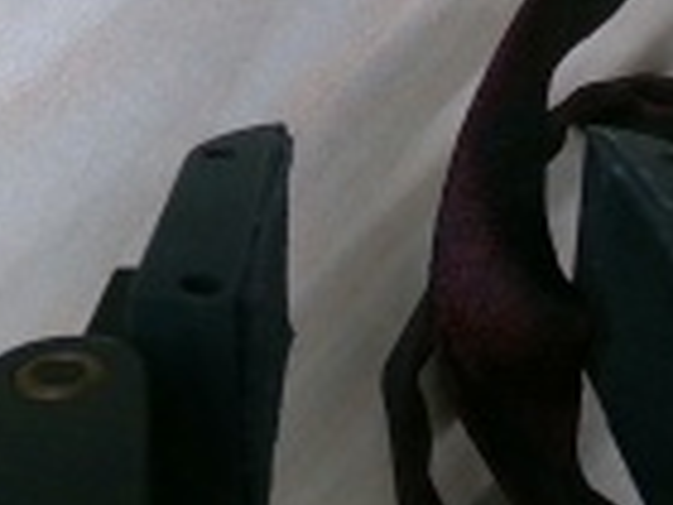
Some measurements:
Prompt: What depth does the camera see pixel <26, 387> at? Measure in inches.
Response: Somewhere near 2.9 inches.

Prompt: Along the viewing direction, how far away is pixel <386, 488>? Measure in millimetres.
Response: The depth is 128 millimetres.

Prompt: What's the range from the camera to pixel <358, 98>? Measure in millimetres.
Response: Somewhere near 129 millimetres.

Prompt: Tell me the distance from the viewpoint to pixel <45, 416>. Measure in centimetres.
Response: Depth: 6.9 centimetres.

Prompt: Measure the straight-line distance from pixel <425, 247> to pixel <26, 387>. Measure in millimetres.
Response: 65 millimetres or so.

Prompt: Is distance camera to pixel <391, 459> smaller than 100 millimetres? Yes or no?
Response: No

